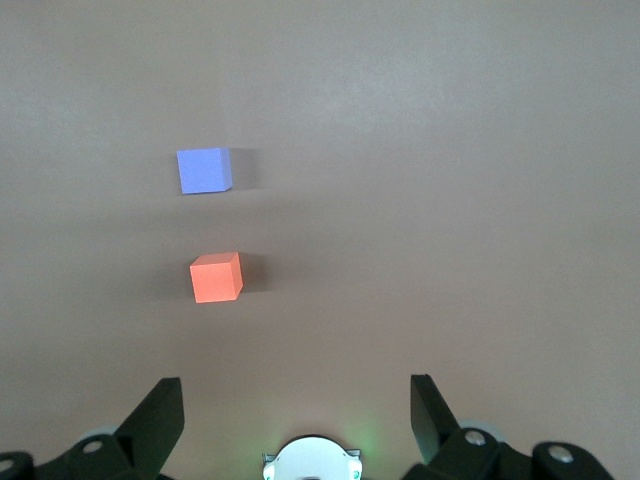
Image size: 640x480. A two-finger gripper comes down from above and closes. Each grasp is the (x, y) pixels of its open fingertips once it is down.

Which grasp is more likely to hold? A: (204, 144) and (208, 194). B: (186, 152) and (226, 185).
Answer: A

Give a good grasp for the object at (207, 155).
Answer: [[202, 142], [212, 196]]

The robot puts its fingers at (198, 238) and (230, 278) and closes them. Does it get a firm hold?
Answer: No

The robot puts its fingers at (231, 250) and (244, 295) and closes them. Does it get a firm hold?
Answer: Yes

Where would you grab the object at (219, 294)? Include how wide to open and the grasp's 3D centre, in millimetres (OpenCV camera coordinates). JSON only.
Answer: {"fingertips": [[201, 253], [243, 291]], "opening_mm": 90, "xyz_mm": [-159, 49, 616]}

